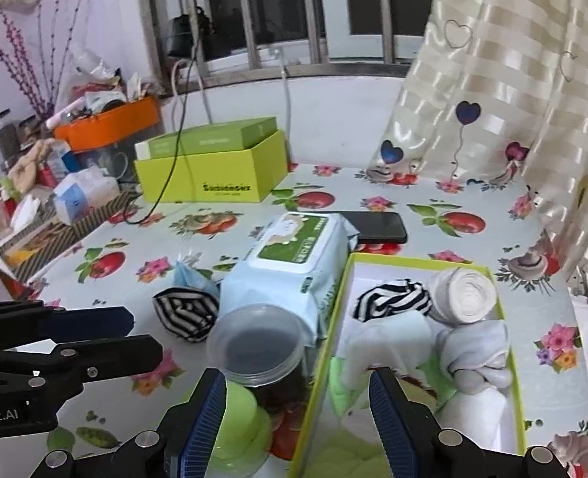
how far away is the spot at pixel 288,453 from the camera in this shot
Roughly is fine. 196 mm
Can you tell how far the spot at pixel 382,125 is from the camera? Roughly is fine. 578 mm
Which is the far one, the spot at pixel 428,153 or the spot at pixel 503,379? the spot at pixel 428,153
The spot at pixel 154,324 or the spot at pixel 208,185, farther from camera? the spot at pixel 208,185
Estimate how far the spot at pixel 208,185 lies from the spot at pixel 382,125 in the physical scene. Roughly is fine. 339 mm
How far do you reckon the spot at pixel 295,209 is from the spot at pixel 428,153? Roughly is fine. 262 mm
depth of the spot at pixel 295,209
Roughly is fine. 524 mm
